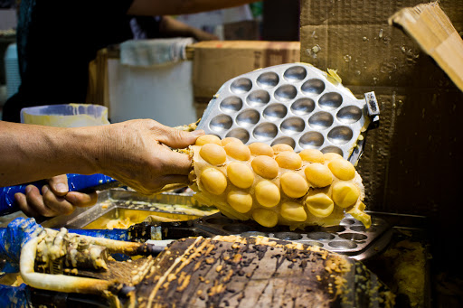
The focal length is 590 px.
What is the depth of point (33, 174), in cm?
62.0
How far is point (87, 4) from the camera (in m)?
1.031
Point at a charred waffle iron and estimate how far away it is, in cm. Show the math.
Location: (191, 274)
Edge pixels: (20, 263), (392, 295)
Size in the image = √((392 - 20)² + (295 - 263)²) = 373 px
Physical size ≈ 32.4 cm
Depth = focal length × physical size / size in the image = 590 × 32.4 / 373 = 51.2 cm
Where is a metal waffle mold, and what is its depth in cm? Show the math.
Location: (312, 235)
Edge pixels: (194, 224), (388, 240)
Size in the image = √((388 - 194)² + (240 - 224)²) = 195 px
Physical size ≈ 20.3 cm
Depth = focal length × physical size / size in the image = 590 × 20.3 / 195 = 61.4 cm
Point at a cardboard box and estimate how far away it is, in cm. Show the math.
Location: (234, 62)
Edge pixels: (193, 77), (298, 42)
Size in the image = √((298 - 193)² + (77 - 42)²) = 111 px
Physical size ≈ 20.7 cm
Depth = focal length × physical size / size in the image = 590 × 20.7 / 111 = 110.0 cm
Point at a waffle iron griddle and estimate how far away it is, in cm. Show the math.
Location: (292, 110)
Edge pixels: (209, 103), (377, 119)
Size in the image = √((377 - 209)² + (119 - 103)²) = 169 px
Physical size ≈ 20.7 cm
Depth = focal length × physical size / size in the image = 590 × 20.7 / 169 = 72.3 cm
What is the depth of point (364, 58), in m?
0.727
